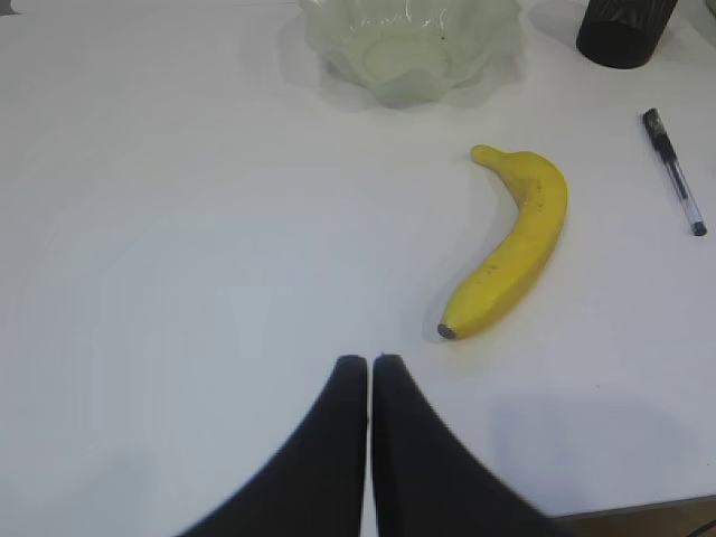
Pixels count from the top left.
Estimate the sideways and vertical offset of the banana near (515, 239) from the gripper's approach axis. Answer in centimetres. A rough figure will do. right: 11 cm, down: 6 cm
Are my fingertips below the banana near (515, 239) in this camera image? yes
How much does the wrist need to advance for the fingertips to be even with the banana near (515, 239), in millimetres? 265 mm
